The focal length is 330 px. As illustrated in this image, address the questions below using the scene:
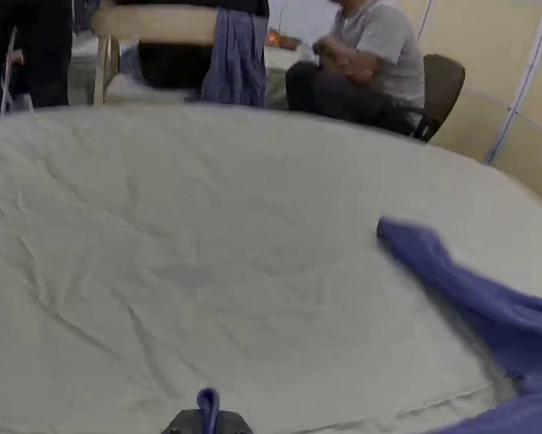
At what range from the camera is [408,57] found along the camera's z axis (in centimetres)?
115.6

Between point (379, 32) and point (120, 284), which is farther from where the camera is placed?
point (379, 32)

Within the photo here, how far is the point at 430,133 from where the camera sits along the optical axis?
1387 mm

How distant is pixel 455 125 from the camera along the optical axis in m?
1.832

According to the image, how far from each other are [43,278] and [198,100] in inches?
31.29

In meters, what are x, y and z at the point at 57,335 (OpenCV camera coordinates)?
(-0.167, 0.090, 0.210)

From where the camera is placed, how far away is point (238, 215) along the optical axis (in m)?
0.398

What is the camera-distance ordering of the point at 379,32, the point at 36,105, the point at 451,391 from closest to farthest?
the point at 451,391
the point at 36,105
the point at 379,32

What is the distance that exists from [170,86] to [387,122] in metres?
0.813

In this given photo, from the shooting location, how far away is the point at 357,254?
1.283ft

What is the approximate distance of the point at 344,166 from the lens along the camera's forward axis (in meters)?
0.614

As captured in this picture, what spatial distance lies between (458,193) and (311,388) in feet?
2.057

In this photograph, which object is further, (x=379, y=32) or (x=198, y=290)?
(x=379, y=32)

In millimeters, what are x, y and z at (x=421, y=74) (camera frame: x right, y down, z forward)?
(637, -607, 1245)

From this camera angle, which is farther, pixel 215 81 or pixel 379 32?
pixel 379 32

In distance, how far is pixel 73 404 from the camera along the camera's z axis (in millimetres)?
172

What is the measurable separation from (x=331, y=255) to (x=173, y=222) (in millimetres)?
184

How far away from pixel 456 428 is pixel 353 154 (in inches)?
21.96

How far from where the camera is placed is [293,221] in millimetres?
417

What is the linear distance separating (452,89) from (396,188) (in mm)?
1050

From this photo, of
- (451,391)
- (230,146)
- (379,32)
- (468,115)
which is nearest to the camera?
(451,391)

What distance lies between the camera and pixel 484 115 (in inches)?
64.10

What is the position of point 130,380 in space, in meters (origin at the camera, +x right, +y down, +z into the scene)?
(-0.098, 0.116, 0.200)
